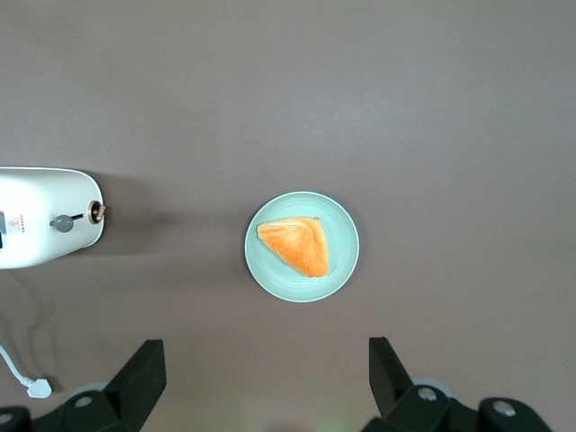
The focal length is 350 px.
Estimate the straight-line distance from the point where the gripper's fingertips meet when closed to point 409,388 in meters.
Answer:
0.07

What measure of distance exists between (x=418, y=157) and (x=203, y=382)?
58.0 centimetres

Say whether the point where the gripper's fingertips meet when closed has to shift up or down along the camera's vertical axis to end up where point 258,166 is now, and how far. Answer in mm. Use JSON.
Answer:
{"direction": "up", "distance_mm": 140}

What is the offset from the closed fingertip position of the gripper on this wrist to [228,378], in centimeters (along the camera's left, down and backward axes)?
(11.4, 25.9, -51.1)

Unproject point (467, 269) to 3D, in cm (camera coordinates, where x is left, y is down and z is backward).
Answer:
(-32.6, 9.8, -64.1)

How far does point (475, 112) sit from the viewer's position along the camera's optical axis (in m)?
0.60

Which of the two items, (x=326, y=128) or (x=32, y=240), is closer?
(x=32, y=240)

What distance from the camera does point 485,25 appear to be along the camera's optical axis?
0.57 metres

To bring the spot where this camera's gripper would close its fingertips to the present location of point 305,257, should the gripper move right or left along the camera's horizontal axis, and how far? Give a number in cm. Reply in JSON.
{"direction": "right", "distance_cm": 3.3}

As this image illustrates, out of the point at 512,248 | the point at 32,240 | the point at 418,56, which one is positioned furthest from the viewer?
the point at 512,248

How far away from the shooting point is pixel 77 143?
0.59 metres

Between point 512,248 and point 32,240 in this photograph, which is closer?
point 32,240

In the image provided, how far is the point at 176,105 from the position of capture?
1.920ft

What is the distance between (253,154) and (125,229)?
265 mm

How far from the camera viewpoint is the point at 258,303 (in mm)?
643

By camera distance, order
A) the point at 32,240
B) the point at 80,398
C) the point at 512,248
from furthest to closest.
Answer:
1. the point at 512,248
2. the point at 32,240
3. the point at 80,398

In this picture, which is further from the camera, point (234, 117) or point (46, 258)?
point (234, 117)

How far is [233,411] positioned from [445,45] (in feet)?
2.54

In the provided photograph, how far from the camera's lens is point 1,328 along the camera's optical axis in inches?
25.29

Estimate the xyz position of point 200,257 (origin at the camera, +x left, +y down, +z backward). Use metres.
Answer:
(0.166, 0.074, -0.628)

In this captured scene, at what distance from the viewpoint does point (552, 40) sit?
1.902 feet

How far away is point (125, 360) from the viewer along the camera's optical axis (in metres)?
0.66

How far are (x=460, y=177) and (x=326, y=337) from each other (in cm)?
38.3

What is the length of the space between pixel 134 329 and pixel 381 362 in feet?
2.11

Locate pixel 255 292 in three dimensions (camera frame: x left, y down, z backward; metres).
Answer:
(0.068, 0.139, -0.640)

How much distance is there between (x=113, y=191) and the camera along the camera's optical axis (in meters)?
0.61

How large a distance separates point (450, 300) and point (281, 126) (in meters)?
0.45
